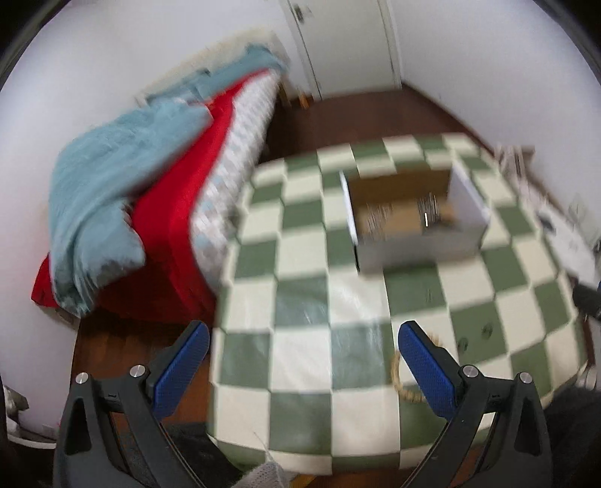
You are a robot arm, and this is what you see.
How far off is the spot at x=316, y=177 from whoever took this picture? Approximately 0.420 m.
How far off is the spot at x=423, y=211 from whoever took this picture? Approximately 0.306 m.
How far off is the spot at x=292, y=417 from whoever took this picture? Approximately 0.205 m.
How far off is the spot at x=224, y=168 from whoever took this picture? Approximately 0.525 m.
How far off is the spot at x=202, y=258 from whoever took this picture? Approximately 0.406 m.
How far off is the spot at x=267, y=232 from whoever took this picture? Approximately 0.369 m.
